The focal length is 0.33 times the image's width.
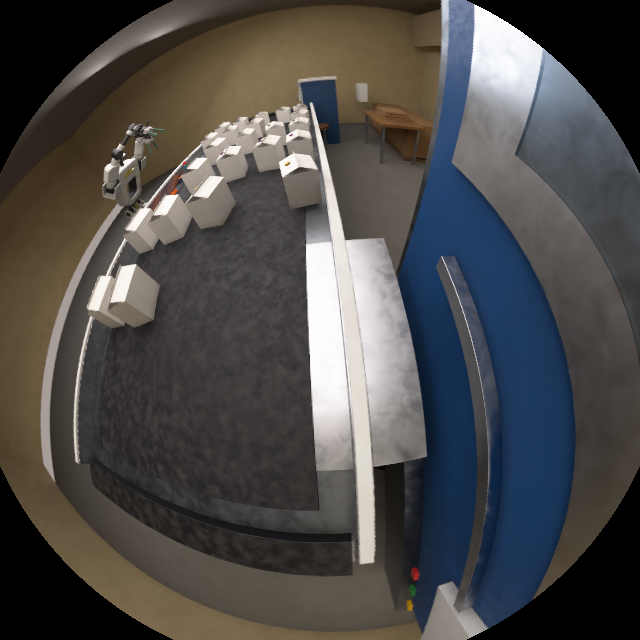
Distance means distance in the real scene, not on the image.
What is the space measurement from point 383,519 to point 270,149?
279.0cm

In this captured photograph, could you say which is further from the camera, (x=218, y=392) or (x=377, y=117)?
(x=377, y=117)

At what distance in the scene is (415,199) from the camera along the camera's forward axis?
2.261 metres

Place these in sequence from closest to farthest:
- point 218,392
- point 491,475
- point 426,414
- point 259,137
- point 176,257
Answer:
point 491,475
point 218,392
point 426,414
point 176,257
point 259,137

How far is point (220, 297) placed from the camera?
847 mm

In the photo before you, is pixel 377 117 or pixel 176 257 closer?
pixel 176 257

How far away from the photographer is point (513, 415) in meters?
0.276

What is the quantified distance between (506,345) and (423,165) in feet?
12.774

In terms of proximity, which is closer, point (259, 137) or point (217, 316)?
point (217, 316)

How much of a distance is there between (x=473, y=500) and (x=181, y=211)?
1.936 metres

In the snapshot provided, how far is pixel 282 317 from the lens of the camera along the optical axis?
0.774m

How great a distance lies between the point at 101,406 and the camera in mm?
677

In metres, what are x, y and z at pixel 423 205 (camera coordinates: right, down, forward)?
(0.367, -0.406, 0.614)

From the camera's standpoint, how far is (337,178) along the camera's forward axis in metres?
2.583

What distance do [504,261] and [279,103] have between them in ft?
21.302

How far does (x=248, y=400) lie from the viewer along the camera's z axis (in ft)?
2.167

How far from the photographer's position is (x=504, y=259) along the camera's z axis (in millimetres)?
301

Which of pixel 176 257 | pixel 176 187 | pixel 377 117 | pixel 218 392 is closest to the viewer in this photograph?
pixel 218 392

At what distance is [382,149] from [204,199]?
3.062 metres

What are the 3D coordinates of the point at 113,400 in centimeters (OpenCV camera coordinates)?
(-110.7, 43.1, 68.9)

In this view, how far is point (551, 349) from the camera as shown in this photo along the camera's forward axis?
19.5cm

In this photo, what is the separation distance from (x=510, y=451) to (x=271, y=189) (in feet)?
5.285

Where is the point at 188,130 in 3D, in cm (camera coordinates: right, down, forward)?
(-377.3, -543.7, 347.3)
